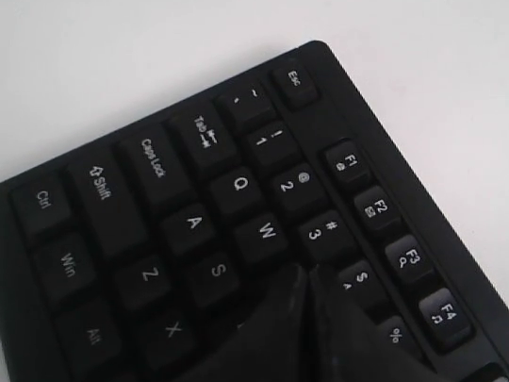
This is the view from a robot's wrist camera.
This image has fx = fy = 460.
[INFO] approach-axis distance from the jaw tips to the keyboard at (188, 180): 4.8 cm
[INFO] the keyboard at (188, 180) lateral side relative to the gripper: left
